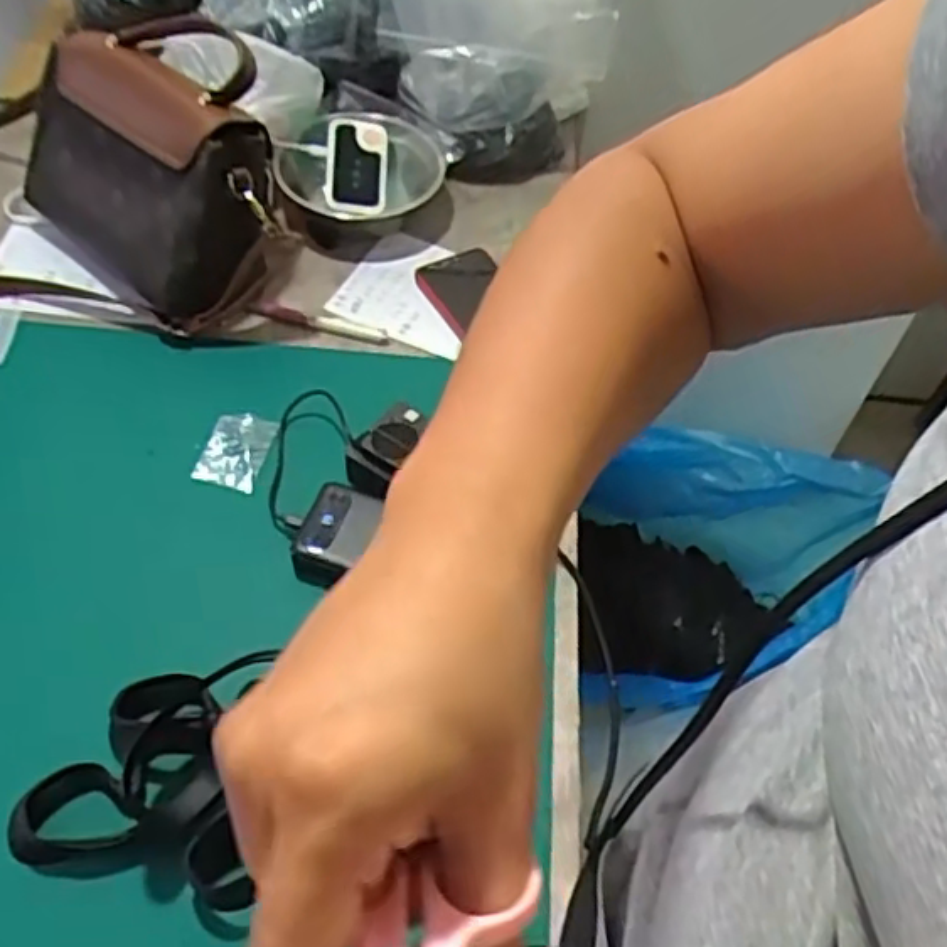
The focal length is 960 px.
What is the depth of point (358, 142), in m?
0.88
